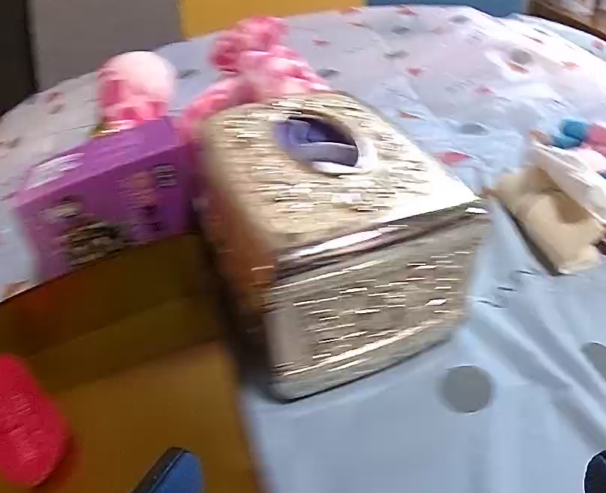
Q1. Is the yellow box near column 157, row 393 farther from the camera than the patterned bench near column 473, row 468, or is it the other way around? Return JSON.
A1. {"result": "yellow box"}

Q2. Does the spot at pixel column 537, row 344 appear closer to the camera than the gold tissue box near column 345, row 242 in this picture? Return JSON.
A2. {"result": false}

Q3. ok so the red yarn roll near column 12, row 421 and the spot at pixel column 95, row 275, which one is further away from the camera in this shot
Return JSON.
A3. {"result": "spot at pixel column 95, row 275"}

